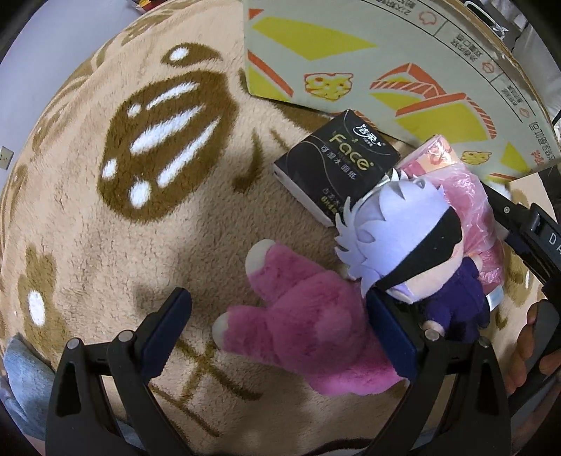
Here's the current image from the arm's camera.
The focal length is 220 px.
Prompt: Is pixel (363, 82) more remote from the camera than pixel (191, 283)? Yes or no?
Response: no

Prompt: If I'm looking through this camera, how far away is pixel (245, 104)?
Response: It's about 13.3 cm away.

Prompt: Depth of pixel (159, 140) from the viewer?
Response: 12.4 cm, roughly.

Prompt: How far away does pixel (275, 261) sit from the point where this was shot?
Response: About 10.4 cm from the camera.

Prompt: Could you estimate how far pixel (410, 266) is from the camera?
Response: It's about 7.9 cm away.

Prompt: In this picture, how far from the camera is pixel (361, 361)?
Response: That's 8.1 cm.

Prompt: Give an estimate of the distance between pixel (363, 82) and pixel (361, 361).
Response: Somewhere around 14.3 cm.

